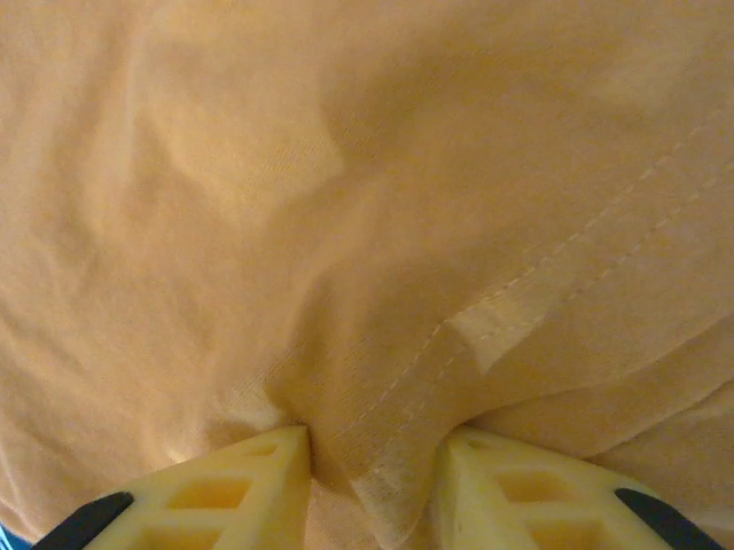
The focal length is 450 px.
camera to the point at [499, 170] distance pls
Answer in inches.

Approximately 2.9 in

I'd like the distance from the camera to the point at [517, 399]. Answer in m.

Approximately 0.077 m

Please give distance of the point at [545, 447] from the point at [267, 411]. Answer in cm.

Approximately 5.3 cm

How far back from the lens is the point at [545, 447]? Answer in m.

Approximately 0.078 m

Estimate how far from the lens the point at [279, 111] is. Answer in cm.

Approximately 8.3 cm

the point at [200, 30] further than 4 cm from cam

Yes

